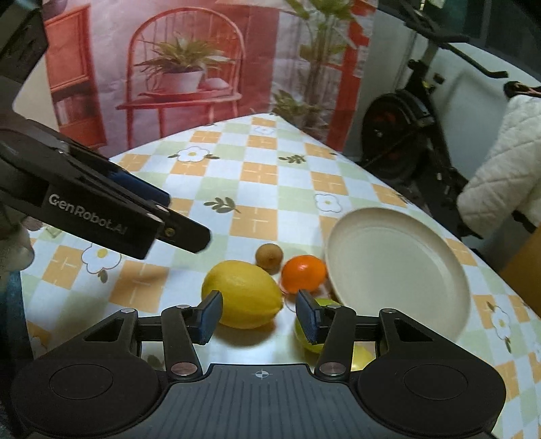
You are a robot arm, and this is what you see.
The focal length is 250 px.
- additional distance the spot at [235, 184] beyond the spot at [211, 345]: 6 inches
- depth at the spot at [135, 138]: 33 inches
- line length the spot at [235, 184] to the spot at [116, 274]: 8 inches
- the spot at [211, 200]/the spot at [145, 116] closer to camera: The spot at [211, 200]
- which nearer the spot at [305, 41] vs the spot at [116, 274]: The spot at [116, 274]
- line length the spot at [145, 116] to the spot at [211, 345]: 35 inches
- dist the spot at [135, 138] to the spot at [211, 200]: 29 inches
